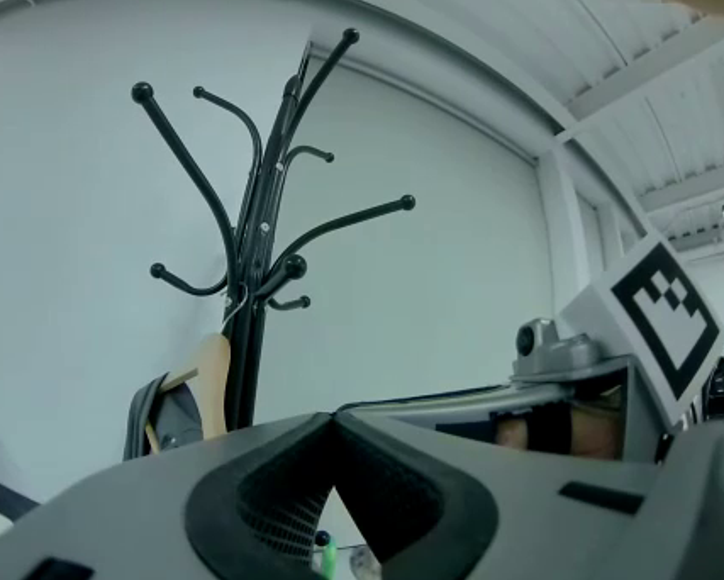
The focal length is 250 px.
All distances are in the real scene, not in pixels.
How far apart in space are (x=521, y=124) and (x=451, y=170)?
738mm

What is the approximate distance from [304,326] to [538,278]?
51.93 inches

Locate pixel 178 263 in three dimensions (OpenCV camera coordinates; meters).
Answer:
(-0.419, -0.064, 0.500)

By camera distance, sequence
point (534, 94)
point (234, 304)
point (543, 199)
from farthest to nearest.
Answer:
point (543, 199)
point (534, 94)
point (234, 304)

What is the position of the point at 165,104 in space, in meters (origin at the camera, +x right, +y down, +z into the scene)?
(-0.553, -0.554, 0.520)

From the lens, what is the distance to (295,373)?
2.395 ft

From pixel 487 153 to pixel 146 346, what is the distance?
174.6cm

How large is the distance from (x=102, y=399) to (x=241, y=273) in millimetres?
518

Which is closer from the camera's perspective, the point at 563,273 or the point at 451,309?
the point at 451,309

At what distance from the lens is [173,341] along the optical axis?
47.2 centimetres

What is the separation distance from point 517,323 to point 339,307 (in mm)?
930

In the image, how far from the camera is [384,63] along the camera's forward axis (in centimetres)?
103.2

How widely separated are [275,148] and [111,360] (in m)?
0.571

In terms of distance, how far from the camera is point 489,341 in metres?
1.078

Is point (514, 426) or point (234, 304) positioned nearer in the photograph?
point (514, 426)

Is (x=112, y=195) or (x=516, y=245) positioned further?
(x=516, y=245)

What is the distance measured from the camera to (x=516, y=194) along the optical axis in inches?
54.05

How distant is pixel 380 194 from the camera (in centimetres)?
95.6

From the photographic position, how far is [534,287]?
4.275 feet

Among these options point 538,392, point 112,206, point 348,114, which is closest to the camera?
point 538,392

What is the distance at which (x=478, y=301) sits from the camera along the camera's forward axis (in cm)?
108.2

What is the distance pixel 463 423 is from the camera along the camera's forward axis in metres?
0.091

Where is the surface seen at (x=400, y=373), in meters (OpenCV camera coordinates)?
(0.140, 0.293, 0.872)
